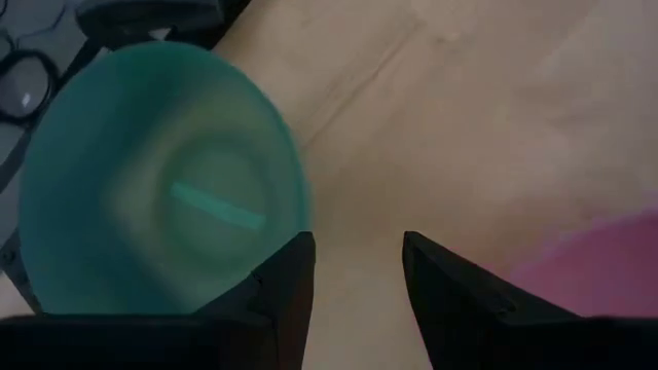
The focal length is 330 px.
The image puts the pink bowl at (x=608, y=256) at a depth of 17 cm.
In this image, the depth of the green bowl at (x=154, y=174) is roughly 22 cm.
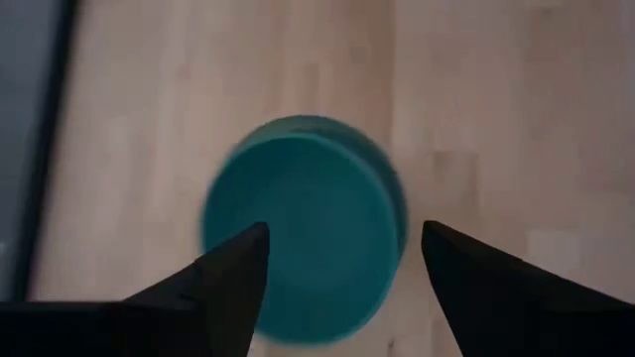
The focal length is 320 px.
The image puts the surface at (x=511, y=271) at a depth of 7 cm.
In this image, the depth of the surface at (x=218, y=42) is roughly 41 cm.
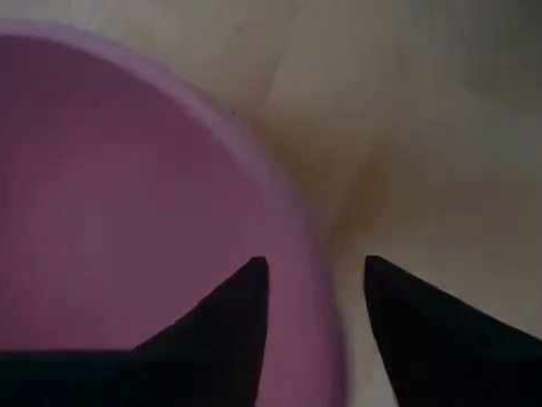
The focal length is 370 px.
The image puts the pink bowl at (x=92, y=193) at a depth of 15 cm.
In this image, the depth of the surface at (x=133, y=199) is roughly 14 cm.
